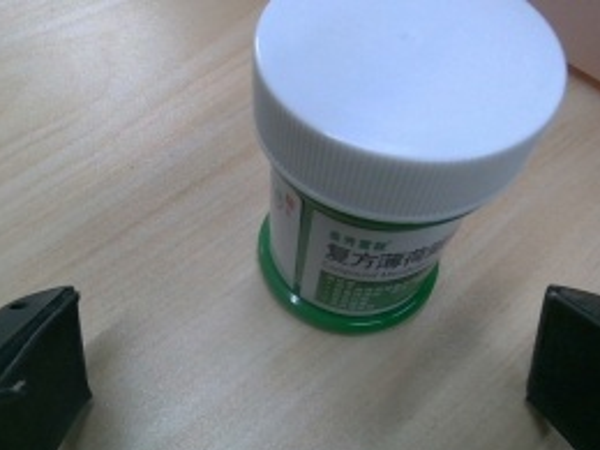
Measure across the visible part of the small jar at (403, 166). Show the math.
True size: about 3.1 cm
Endpoints: (273, 166), (520, 166)
Apparent size = 520 - 273 = 247 px
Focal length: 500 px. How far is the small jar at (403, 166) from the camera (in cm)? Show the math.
Depth = focal length * true size / apparent size = 500 * 3.1 / 247 = 6.3 cm
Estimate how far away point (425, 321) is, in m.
0.11
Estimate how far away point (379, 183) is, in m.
0.06
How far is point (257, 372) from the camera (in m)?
0.10
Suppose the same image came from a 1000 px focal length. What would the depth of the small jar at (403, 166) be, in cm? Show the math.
Depth = focal length * true size / apparent size = 1000 * 3.1 / 247 = 12.6 cm
